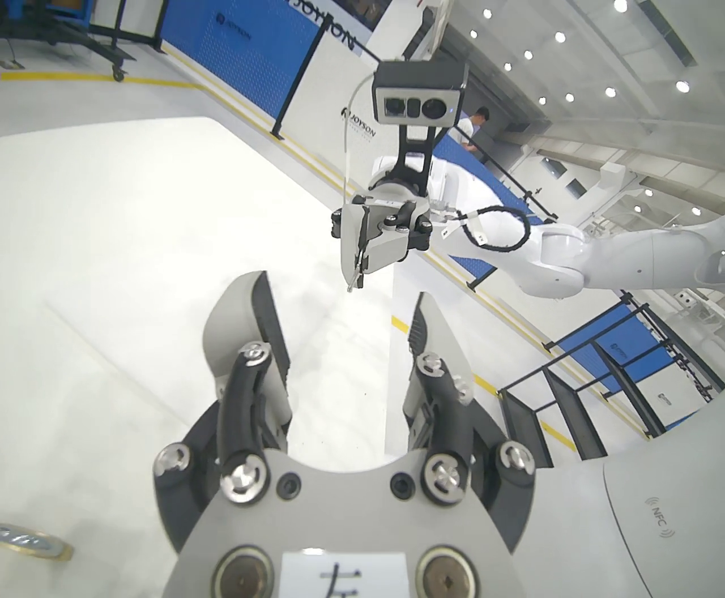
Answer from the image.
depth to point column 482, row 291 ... 3.72 metres
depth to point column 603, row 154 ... 4.58 metres
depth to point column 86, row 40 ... 1.49 metres
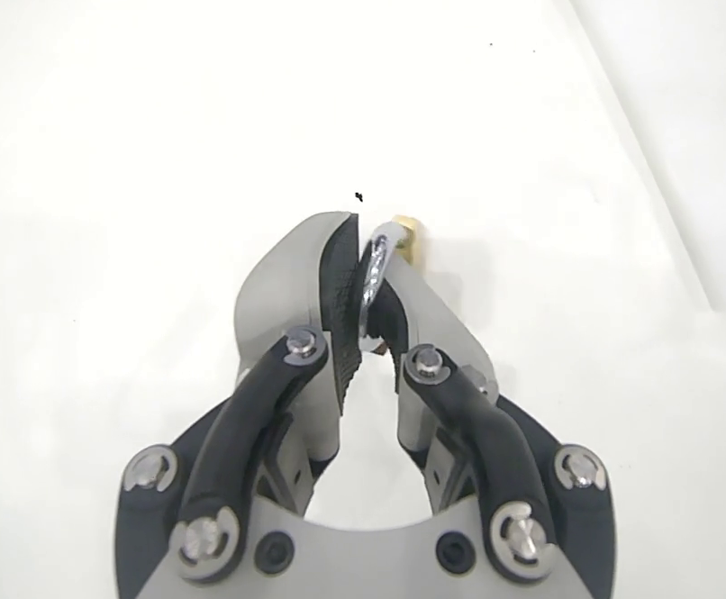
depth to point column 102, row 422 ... 0.19 metres
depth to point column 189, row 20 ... 0.17 metres
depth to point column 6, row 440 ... 0.19 metres
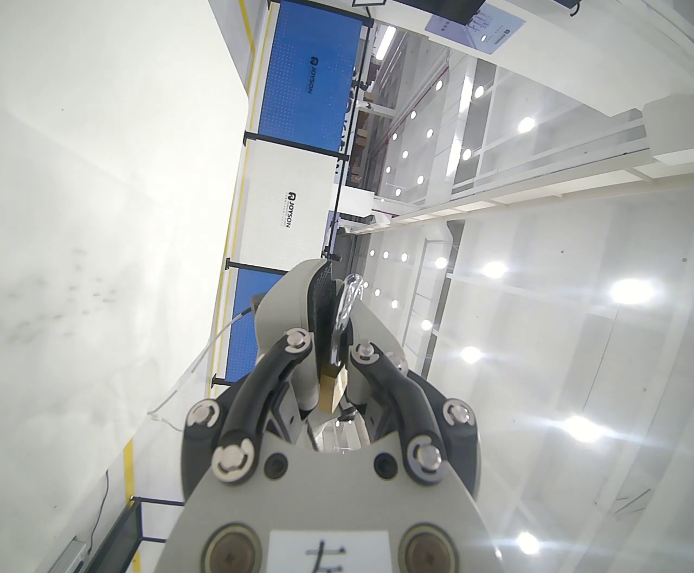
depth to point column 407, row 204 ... 11.59 metres
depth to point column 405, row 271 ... 11.92 metres
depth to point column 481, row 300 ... 9.02 metres
